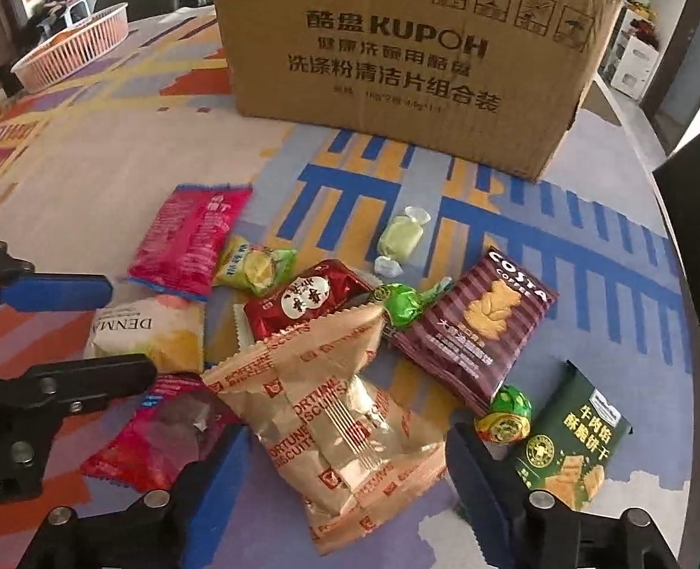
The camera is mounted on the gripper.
Q1. How far is the spot at pixel [512, 433] from where the picture was taken in m?
A1. 0.120 meters

Q2. Could you work out the distance between the spot at pixel [323, 379] and the spot at pixel [576, 399] in m?
A2. 0.114 meters

Q3. Can you measure the spot at pixel [395, 102] to the spot at pixel [640, 401] in m?
A3. 0.229 meters

Q4. Estimate how far from the lens the spot at pixel [452, 348] is. [m]
A4. 0.133 meters

Q5. Give me the direct distance from the spot at pixel [512, 433] to the spot at pixel [452, 348]. [m]
A5. 0.041 meters

